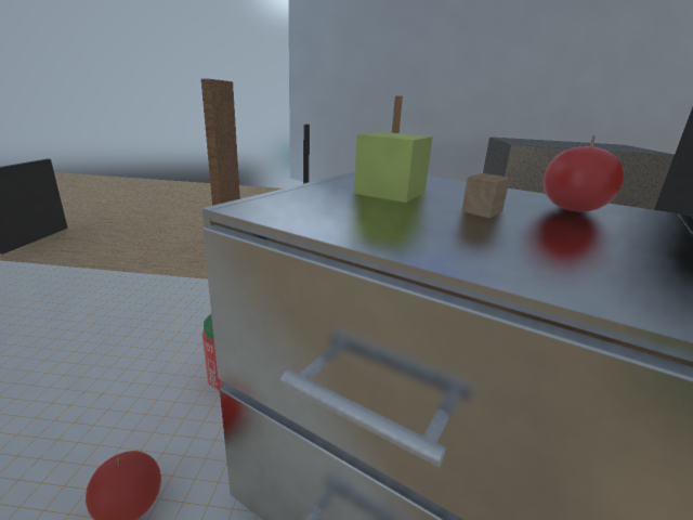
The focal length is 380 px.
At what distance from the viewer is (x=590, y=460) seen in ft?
0.646

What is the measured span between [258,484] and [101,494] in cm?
15.6

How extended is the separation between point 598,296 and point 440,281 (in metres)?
0.083

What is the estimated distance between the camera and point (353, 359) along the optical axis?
265mm

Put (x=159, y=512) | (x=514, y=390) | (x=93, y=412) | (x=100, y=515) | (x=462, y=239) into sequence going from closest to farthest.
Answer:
(x=514, y=390) → (x=462, y=239) → (x=100, y=515) → (x=159, y=512) → (x=93, y=412)

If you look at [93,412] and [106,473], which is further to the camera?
[93,412]

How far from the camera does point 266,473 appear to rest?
1.238ft

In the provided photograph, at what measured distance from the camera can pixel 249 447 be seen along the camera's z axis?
38.0cm

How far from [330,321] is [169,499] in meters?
0.348

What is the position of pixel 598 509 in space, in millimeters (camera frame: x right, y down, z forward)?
(134, 133, 203)

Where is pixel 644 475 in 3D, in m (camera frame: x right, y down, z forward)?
(0.144, 0.104, 0.185)

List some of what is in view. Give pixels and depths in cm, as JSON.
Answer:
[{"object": "block", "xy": [485, 195], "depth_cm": 33.3}, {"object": "cube", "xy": [392, 165], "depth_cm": 37.1}]

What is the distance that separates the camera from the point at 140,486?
0.396m

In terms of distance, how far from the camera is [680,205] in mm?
727

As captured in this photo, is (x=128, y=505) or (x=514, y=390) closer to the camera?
(x=514, y=390)

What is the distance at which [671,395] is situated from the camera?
6.62 inches

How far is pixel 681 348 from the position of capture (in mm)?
171

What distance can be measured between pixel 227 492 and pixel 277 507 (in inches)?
3.83
